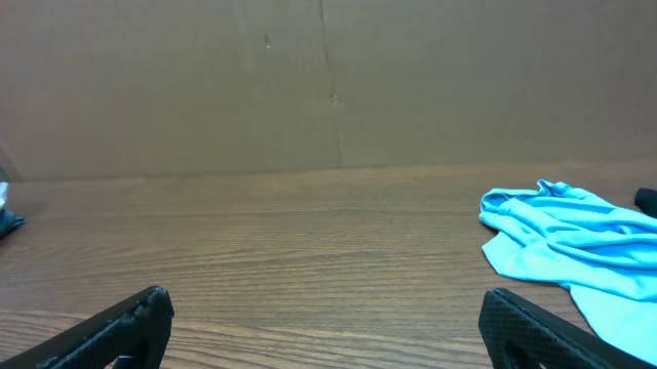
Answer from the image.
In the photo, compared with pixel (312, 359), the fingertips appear higher.
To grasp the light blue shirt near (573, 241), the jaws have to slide right.
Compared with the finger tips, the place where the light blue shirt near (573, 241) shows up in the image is higher.
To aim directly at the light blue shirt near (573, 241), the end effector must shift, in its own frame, down.
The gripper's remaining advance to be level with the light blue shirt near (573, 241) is 22.2 centimetres.
